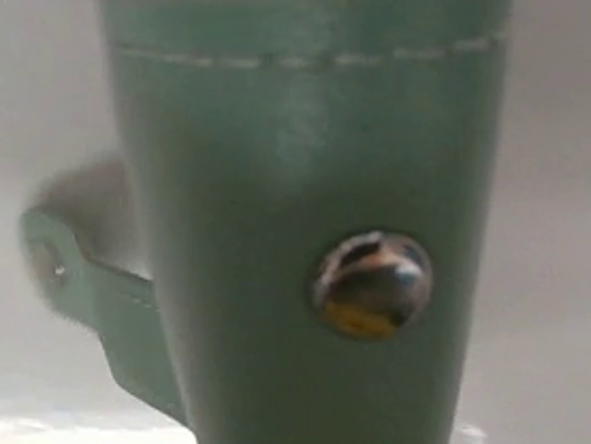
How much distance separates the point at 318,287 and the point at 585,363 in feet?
0.46

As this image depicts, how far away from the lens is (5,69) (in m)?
0.17

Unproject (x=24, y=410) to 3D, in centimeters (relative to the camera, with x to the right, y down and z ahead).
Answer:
(-5.8, 4.0, 17.7)

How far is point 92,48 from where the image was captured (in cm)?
16.6

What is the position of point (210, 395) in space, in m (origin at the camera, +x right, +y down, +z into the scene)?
(-0.006, 0.013, 0.063)

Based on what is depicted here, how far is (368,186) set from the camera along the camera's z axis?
56mm

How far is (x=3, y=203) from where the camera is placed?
17.0cm

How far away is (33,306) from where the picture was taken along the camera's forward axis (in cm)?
17.4

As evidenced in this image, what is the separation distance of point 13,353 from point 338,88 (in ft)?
0.46

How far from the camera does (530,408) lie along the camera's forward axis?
181mm

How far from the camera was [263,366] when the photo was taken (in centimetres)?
6.0

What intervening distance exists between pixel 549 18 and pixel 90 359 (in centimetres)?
11.6

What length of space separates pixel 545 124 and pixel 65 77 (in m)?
0.10

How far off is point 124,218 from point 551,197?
0.09 metres

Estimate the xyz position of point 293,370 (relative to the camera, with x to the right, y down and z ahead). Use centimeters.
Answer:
(0.0, 1.1, 5.9)

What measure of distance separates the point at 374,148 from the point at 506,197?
0.12 metres

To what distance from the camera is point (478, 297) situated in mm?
177

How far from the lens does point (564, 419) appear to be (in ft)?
0.60
